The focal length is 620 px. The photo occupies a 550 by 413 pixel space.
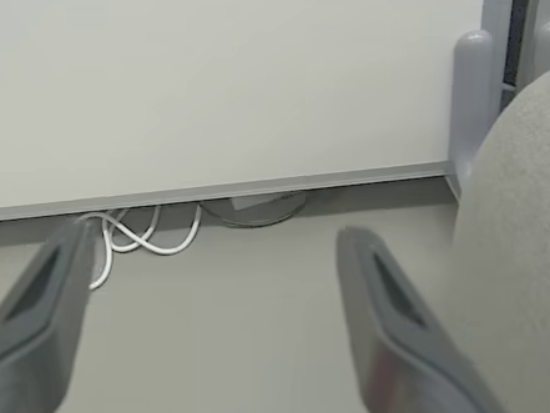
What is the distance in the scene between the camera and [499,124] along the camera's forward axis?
42.2 cm

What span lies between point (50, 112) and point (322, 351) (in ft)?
1.37

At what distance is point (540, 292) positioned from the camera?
30.7cm

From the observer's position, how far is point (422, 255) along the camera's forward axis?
0.76 m

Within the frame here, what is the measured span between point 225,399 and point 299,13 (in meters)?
0.41

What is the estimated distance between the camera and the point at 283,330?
2.238 feet

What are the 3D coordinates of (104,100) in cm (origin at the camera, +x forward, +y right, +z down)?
(69.7, -20.1, -12.4)

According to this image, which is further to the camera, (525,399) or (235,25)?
(235,25)

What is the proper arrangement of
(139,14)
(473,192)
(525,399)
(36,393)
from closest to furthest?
1. (36,393)
2. (525,399)
3. (473,192)
4. (139,14)

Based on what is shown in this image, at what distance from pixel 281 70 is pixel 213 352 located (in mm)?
322

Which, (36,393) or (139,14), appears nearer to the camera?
(36,393)

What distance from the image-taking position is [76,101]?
2.289ft

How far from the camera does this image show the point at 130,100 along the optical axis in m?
0.70

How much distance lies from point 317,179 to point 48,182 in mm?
347

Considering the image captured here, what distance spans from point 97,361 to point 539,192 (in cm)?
50.8

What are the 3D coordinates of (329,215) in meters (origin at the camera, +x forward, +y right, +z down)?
(0.831, 0.072, 0.012)

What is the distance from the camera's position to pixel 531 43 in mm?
675

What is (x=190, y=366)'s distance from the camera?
652 mm

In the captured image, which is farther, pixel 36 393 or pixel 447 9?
pixel 447 9

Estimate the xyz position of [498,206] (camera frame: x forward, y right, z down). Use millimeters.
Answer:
(370, 130, 0)

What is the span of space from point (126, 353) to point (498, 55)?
0.53 metres

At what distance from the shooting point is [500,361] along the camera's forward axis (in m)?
0.35

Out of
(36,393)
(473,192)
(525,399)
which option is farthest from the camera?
(473,192)
